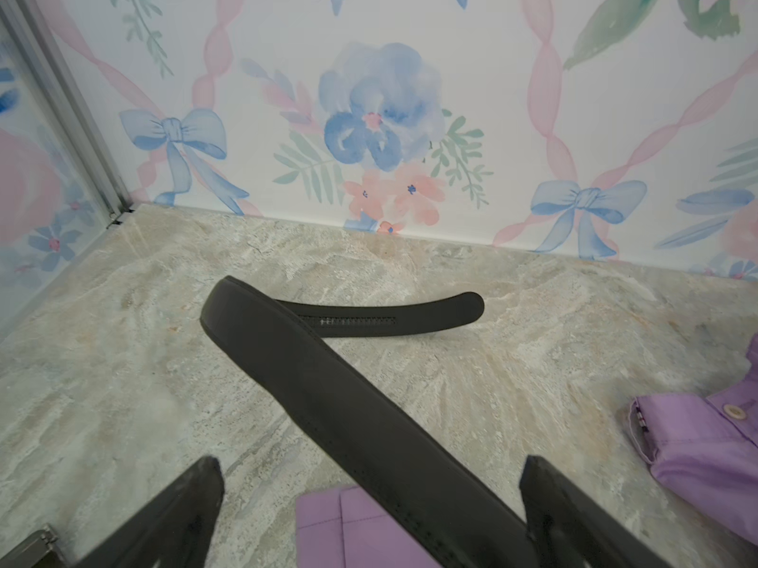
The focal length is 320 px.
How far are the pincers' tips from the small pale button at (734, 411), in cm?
37.8cm
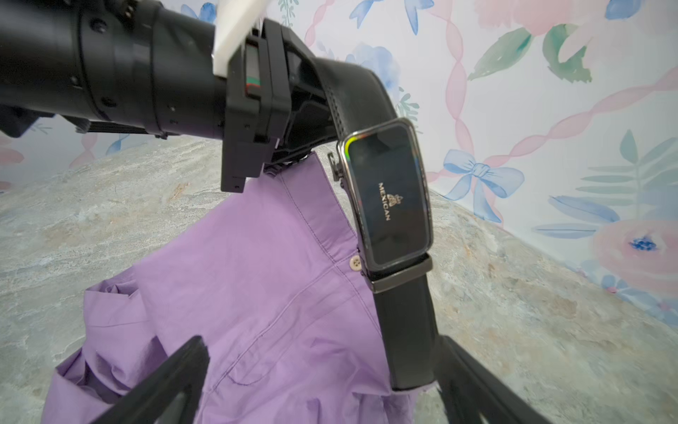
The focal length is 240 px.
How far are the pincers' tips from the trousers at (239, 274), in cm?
16.5cm
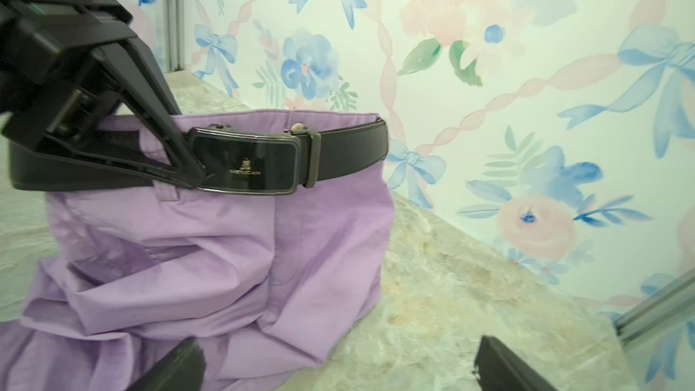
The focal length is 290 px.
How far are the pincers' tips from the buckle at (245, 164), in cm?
13.0cm
